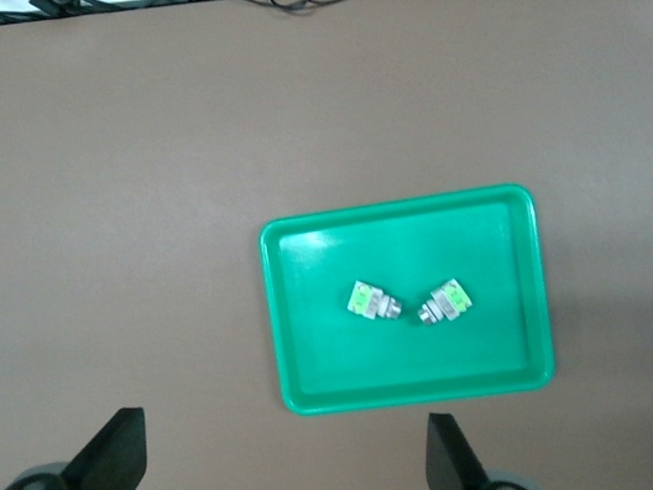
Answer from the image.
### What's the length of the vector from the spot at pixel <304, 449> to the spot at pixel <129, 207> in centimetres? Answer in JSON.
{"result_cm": 40.0}

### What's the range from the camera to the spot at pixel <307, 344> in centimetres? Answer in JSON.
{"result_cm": 62.6}

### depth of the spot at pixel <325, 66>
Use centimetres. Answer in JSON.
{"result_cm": 61.6}

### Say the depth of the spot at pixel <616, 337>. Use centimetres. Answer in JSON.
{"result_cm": 60.0}

